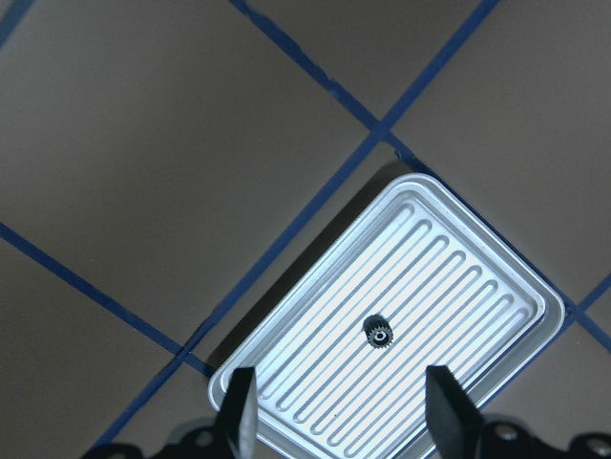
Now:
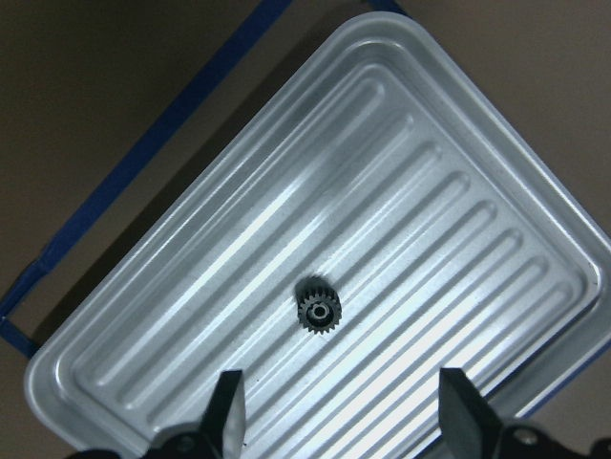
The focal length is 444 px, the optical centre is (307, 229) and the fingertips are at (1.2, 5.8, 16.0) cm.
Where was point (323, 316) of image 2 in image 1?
[382, 338]
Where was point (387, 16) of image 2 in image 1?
[417, 175]
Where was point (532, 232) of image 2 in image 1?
[503, 281]
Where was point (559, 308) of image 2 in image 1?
[521, 322]
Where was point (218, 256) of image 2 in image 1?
[317, 308]
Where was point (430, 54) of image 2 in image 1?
[442, 192]
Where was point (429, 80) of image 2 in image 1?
[442, 204]
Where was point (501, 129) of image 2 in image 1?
[483, 229]
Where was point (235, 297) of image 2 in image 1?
[327, 331]
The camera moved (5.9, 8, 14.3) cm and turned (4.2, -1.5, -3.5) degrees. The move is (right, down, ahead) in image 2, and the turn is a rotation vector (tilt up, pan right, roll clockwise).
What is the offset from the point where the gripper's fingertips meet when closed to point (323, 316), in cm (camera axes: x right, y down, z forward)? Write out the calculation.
Match in image 1: (382, 338)
Lens distortion: small
Corrected for the turn = (382, 338) rotated by (-4.2, 1.5, 3.5) degrees = (388, 379)
Disparity in x = 388 - 323 = 65 px
Pixels from centre = 388 - 307 = 81 px
Depth = (focal length × move right - pixels from centre × move ahead) / disparity = (444 × 5.9 - 81 × 14.3) / 65 = (2619.6 - 1158.3) / 65 = 1461.3 / 65 = 22.5 cm
Right of the camera = (x - centre x) × depth / focal length = (323 - 307) × 22.5 / 444 = 0.8 cm
Down from the camera = (y - centre y) × depth / focal length = (316 - 229) × 22.5 / 444 = 4.4 cm
From the fingertips = (right, down, depth) - fingertips = (0.8, 4.4, 22.5) - (1.2, 5.8, 16.0) = (-0.4, -1.4, 6.5) cm
Is that point where the fingertips would close? no
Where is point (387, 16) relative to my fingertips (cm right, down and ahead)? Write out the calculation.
Match in image 1: (417, 175)
Lens distortion: small
Corrected for the turn = (417, 175) rotated by (-4.2, 1.5, 3.5) degrees = (431, 215)
Disparity in y = 215 - 16 = 199 px
Pixels from centre = 215 - 229 = -14 px
Depth = (focal length × move down - pixels from centre × move ahead) / disparity = (444 × 8 - (-14) × 14.3) / 199 = (3552 - (-200.2)) / 199 = 3752.2 / 199 = 18.9 cm
Right of the camera = (x - centre x) × depth / focal length = (387 - 307) × 18.9 / 444 = 3.4 cm
Down from the camera = (y - centre y) × depth / focal length = (16 - 229) × 18.9 / 444 = -9.1 cm
From the fingertips = (right, down, depth) - fingertips = (3.4, -9.1, 18.9) - (1.2, 5.8, 16.0) = (2.2, -14.9, 2.9) cm
Is that point where the fingertips would close? no
